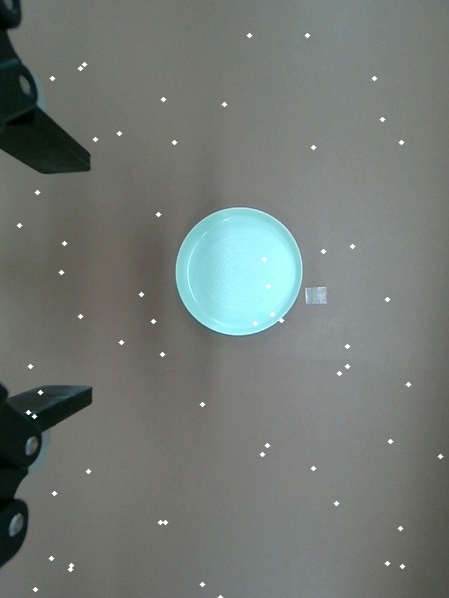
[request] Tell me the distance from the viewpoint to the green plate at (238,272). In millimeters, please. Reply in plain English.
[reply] The estimated depth of the green plate at (238,272) from the camera is 538 millimetres.
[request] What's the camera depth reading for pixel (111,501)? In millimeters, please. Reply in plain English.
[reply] Looking through the camera, pixel (111,501) is about 575 millimetres away.
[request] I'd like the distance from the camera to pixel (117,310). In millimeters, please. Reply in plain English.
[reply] Pixel (117,310) sits 571 millimetres from the camera.
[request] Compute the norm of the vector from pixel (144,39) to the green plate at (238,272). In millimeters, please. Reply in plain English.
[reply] Pixel (144,39) and the green plate at (238,272) are 393 millimetres apart.
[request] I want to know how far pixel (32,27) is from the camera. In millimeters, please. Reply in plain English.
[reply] Looking through the camera, pixel (32,27) is about 591 millimetres away.
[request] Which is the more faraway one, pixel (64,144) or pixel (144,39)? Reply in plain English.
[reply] Between pixel (64,144) and pixel (144,39), the more distant from the lens is pixel (144,39).
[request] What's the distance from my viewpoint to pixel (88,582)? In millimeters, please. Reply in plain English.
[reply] Pixel (88,582) has a depth from the camera of 582 millimetres.
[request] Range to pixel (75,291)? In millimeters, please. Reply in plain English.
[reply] The distance from the camera to pixel (75,291) is 583 millimetres.
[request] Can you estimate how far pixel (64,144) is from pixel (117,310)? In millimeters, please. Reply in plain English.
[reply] The segment joining pixel (117,310) and pixel (64,144) has a length of 463 millimetres.
